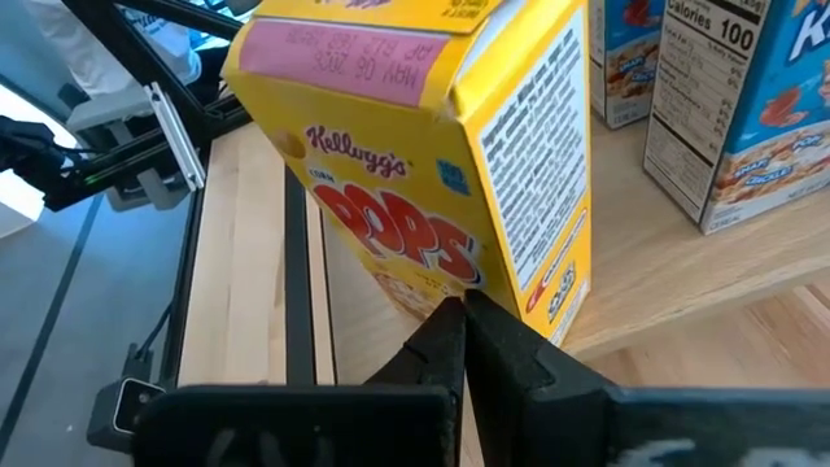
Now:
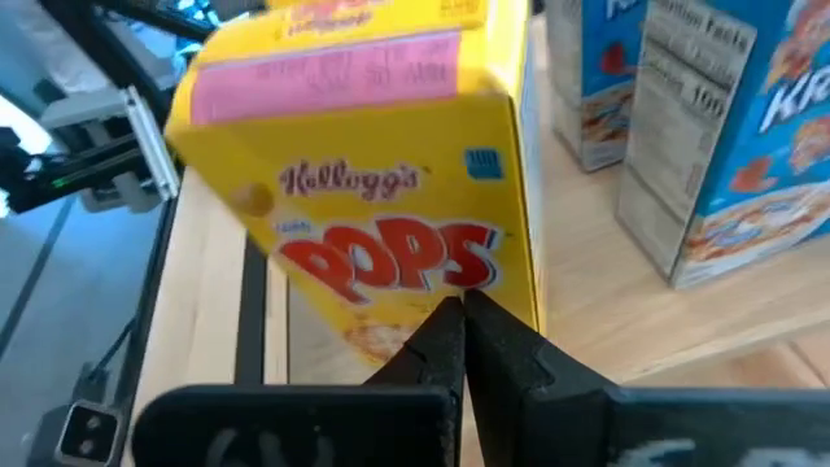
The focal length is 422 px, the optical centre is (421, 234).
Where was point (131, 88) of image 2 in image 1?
[154, 84]
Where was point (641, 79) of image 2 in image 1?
[667, 22]
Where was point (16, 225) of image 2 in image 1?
[47, 227]
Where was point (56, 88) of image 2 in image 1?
[79, 92]
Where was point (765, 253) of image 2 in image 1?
[796, 194]
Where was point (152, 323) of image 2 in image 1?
[189, 306]
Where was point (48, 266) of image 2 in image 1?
[81, 265]
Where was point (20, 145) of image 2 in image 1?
[55, 141]
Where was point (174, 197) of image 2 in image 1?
[201, 188]
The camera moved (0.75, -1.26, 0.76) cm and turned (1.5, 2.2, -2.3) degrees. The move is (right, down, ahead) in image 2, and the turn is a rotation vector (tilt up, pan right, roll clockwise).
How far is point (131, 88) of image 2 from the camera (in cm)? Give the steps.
Match in image 1: (154, 84)
Lens distortion: small
Without the rotation = (154, 84) rotated by (-1.5, -2.2, 2.3) degrees = (140, 82)
Disparity in x = 140 - 131 = 9 px, too small to triangulate
Depth by eye ≈ 54.6 cm
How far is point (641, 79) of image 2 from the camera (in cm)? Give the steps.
Match in image 1: (667, 22)
Lens distortion: small
Without the rotation = (667, 22) rotated by (-1.5, -2.2, 2.3) degrees = (651, 49)
Disparity in y = 49 - 79 = -30 px
Pixels from centre = 49 - 234 = -185 px
Depth = (focal length · move down - pixels from centre · move ahead) / disparity = (422 · (-1.26) - (-185) · 0.76) / (-30) = (-531.72 - (-140.6)) / (-30) = -391.12 / (-30) = 13.0 cm
